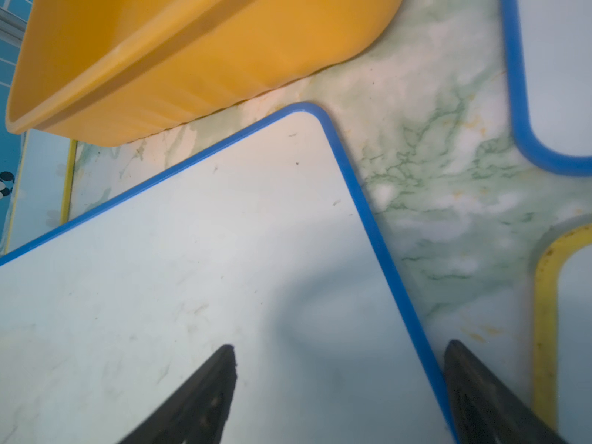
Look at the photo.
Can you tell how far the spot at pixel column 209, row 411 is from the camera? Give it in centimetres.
8.7 cm

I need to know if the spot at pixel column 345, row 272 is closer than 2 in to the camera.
no

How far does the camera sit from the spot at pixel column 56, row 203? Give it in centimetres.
33.7 cm

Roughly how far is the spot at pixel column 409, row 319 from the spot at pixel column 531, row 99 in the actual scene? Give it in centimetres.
9.7 cm

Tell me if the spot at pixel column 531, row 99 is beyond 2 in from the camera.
yes

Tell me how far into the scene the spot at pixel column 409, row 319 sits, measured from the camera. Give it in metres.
0.101 m

